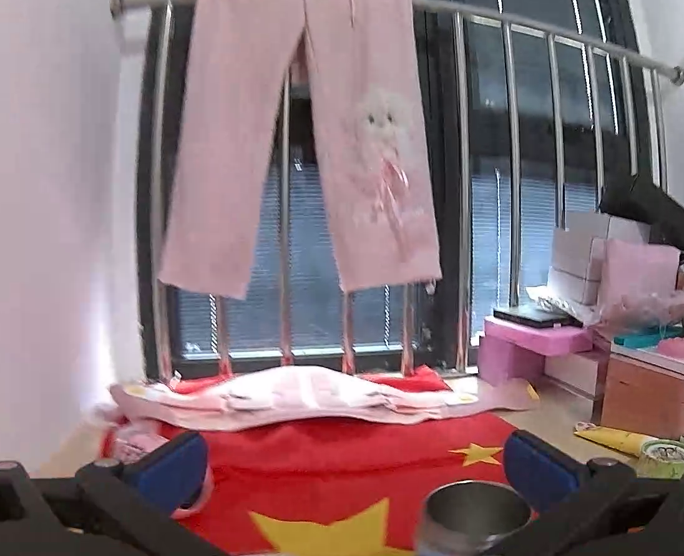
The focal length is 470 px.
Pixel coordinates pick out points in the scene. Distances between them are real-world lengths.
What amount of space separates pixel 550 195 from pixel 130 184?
1.005m

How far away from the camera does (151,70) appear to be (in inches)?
37.47

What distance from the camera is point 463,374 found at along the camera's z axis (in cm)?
102.6

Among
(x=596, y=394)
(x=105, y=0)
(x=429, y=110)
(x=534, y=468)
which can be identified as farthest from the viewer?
(x=429, y=110)

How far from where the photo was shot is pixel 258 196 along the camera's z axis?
2.824 feet

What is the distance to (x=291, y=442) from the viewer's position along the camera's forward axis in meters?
0.633

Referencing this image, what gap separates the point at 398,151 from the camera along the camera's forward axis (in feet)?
2.838

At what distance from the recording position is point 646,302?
634 mm

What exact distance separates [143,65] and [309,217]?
22.20 inches

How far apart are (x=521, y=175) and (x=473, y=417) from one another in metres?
0.617

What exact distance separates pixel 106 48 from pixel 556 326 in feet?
3.660

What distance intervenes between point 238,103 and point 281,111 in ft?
0.336

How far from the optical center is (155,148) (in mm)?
892

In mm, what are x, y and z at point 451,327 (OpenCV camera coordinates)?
(254, 114, 1056)

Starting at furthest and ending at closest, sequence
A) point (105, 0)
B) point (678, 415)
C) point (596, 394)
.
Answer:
point (105, 0) → point (596, 394) → point (678, 415)

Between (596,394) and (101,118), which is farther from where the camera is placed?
(101,118)

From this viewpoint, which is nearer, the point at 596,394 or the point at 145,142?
the point at 596,394

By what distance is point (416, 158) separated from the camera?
88.7 cm

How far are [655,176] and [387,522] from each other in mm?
1273

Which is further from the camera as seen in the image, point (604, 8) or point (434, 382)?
point (604, 8)

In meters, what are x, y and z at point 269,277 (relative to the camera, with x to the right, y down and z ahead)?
(-0.152, -0.002, 0.975)

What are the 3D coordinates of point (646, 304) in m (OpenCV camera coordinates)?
(0.489, 0.033, 0.632)

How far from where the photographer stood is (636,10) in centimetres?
117.6
